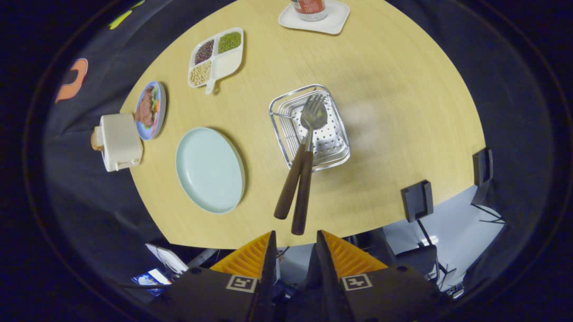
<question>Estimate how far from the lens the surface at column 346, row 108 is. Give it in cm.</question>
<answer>Around 26 cm</answer>
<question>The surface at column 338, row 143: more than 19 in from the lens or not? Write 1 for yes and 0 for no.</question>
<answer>0</answer>
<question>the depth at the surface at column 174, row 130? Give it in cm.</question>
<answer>Around 38 cm</answer>
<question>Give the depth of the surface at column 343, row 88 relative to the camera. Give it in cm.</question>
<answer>Around 25 cm</answer>
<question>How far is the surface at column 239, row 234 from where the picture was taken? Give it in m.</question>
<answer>Around 0.38 m</answer>
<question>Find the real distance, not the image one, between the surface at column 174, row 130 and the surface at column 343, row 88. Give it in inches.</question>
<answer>Around 17 in</answer>
